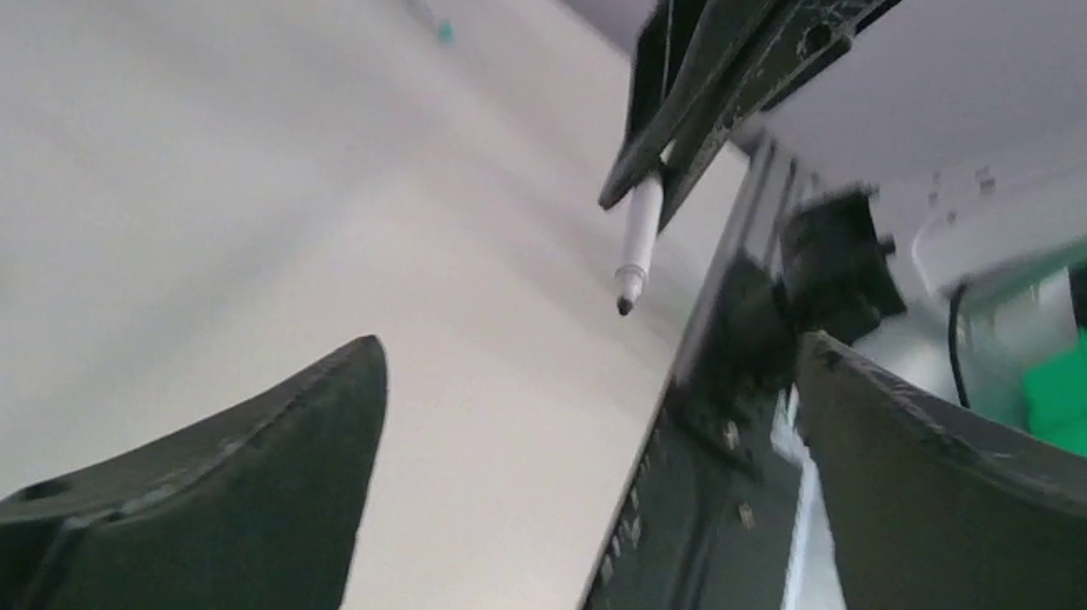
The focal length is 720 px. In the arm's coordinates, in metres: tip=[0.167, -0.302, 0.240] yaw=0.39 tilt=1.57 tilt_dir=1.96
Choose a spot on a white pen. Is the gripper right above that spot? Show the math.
White pen: pixel (647, 197)
Where the gripper would land: (314, 606)
Error right in the picture ≈ 0.029 m
Error up in the picture ≈ 0.076 m
Picture right, in the arm's axes = (cos(yaw), sin(yaw)) = (cos(0.39), sin(0.39)) = (0.925, 0.380)
Picture up, in the arm's axes = (-sin(yaw), cos(yaw)) = (-0.380, 0.925)
Move = error right · picture right + error up · picture up = 0.029 · (0.925, 0.380) + 0.076 · (-0.380, 0.925) = (-0.002, 0.081) m
Goal = tip + move = (0.167, -0.302) + (-0.002, 0.081) = (0.165, -0.221) m
Distance to move = √((-0.002)² + 0.081²) = 0.081 m
Lined up (within 0.02 m)? 0.081 ≥ 0.02, so no
